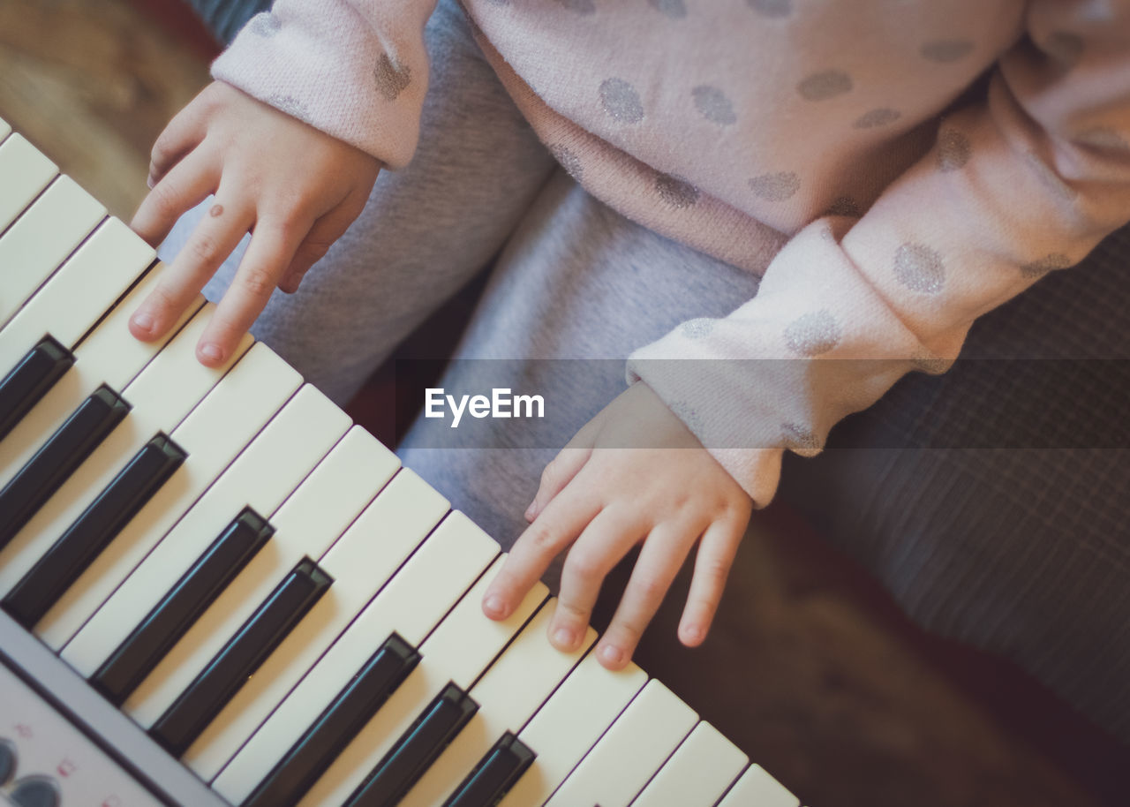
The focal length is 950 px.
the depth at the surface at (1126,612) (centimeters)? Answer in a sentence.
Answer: The distance from the camera to the surface at (1126,612) is 42 centimeters.
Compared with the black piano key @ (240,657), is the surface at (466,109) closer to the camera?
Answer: No.
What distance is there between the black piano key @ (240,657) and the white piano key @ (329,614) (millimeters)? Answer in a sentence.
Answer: From the black piano key @ (240,657) to the white piano key @ (329,614) it is 34 millimeters.
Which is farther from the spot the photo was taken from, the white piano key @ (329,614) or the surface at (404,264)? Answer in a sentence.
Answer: Between the white piano key @ (329,614) and the surface at (404,264), the more distant from the lens is the surface at (404,264).
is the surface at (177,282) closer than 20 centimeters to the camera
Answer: No.
